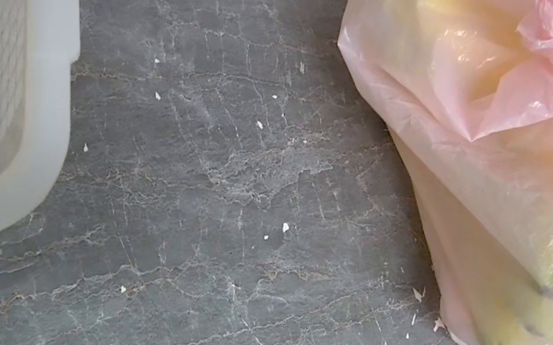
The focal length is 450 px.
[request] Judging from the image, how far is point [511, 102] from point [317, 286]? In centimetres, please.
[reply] Roughly 14.3 centimetres.
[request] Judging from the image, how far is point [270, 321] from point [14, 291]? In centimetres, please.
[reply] Roughly 14.4 centimetres.
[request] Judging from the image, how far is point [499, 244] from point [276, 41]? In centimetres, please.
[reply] Roughly 19.9 centimetres.
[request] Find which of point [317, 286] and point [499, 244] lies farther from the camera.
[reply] Point [317, 286] is further away.
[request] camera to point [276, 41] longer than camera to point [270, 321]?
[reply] yep
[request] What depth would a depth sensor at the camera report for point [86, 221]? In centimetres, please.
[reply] About 23.5 centimetres.
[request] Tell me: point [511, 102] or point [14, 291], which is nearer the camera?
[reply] Going with point [14, 291].
